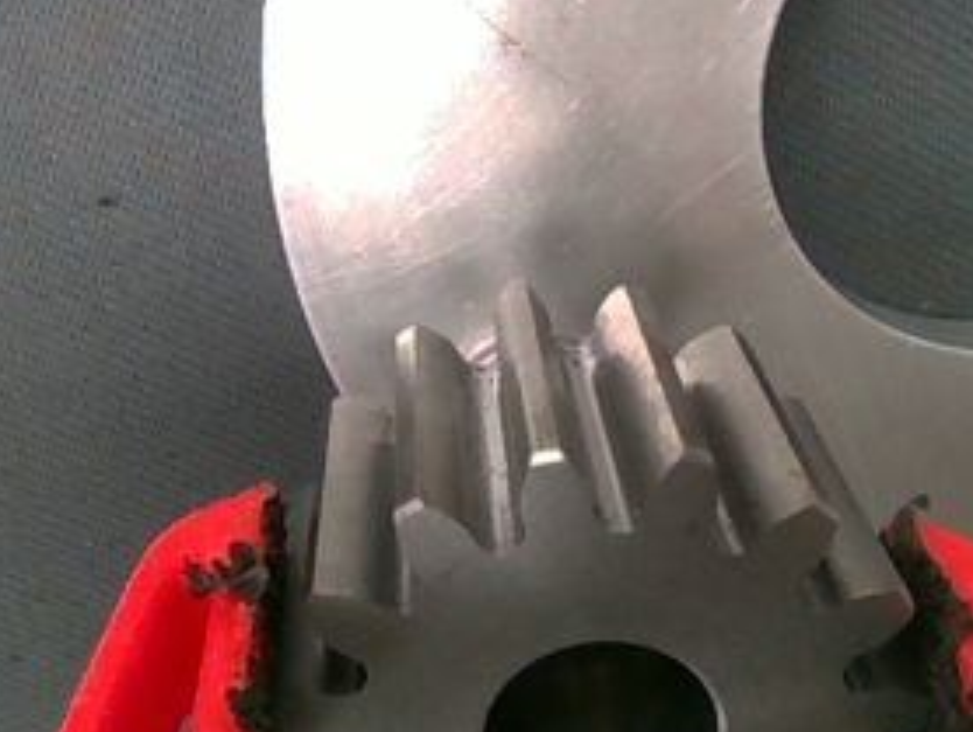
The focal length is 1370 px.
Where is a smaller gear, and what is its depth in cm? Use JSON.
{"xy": [582, 684], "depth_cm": 9.2}
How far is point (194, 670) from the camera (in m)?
0.08
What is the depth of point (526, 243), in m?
0.12
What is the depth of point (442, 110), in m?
0.12
